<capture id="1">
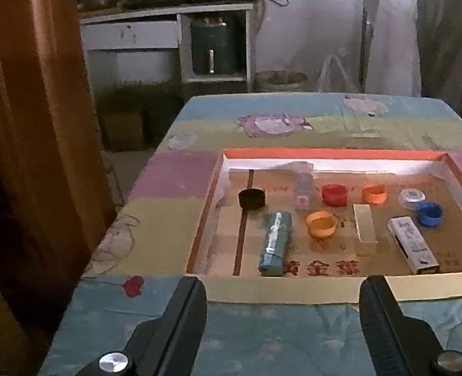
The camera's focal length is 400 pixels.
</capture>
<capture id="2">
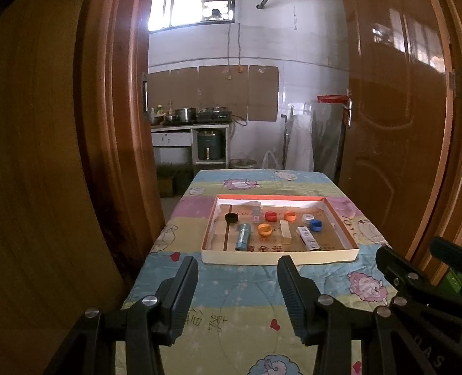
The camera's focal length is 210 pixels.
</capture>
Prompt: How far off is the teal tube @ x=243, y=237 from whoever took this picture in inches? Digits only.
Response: 15.6

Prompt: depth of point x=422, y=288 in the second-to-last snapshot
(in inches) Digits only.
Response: 11.5

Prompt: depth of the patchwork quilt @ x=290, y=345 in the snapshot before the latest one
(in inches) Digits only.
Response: 11.2

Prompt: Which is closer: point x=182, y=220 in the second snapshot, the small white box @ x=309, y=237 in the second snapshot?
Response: small white box @ x=309, y=237 in the second snapshot

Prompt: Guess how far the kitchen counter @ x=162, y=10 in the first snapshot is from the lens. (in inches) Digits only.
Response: 64.6

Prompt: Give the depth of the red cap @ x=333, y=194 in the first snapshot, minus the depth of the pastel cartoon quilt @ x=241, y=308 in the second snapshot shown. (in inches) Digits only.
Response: 6.6

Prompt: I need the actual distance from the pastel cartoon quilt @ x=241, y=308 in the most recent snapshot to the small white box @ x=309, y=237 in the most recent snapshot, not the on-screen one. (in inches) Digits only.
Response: 8.2

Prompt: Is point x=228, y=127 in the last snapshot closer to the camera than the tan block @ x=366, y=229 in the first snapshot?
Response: nope

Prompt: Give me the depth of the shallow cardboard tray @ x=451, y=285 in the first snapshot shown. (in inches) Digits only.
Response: 11.4

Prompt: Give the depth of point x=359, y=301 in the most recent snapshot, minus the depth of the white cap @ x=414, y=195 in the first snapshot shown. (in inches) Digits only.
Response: -6.6

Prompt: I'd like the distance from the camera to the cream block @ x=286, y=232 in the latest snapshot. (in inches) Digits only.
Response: 16.7

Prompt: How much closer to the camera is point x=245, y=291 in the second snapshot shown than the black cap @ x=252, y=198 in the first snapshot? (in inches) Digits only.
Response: 5.8

